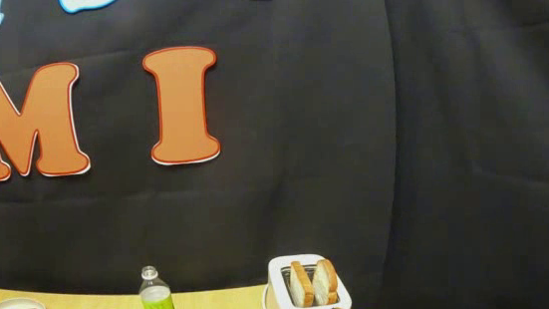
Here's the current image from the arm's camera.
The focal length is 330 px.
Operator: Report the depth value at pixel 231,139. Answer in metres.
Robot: I'd estimate 0.75m.
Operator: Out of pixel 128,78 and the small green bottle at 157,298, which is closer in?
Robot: I'd say the small green bottle at 157,298.
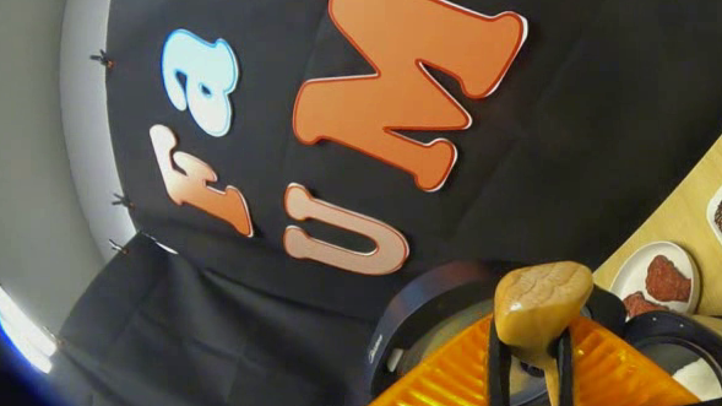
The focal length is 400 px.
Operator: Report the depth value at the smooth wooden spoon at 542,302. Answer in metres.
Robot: I'd estimate 0.11m.
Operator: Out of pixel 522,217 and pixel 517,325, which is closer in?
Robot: I'd say pixel 517,325.
